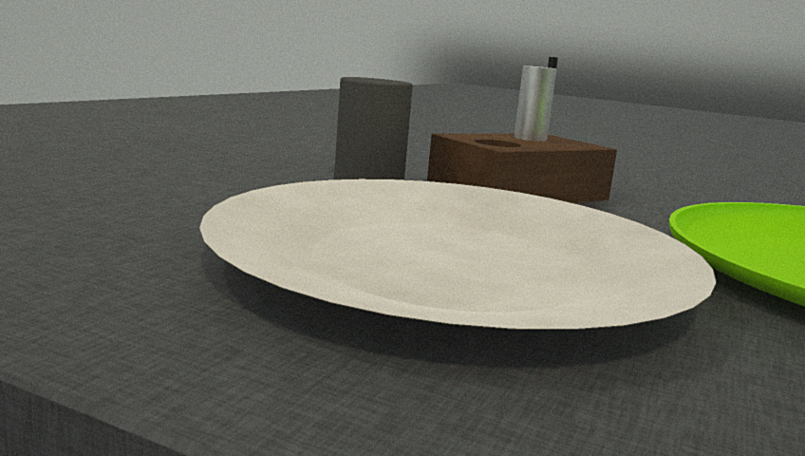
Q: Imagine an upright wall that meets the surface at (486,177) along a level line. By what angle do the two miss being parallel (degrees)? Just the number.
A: 0
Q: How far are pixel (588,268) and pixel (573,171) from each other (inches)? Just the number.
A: 6.6
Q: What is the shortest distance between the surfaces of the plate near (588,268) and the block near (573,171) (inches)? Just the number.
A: 0.9
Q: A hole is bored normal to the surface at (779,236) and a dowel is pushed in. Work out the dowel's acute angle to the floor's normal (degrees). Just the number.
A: 6
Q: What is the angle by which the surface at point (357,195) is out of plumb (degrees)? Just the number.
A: 74
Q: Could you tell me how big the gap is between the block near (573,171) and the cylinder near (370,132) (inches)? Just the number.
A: 0.7
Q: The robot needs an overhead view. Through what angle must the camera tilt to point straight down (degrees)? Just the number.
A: 75
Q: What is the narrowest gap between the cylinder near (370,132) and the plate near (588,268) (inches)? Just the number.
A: 1.8
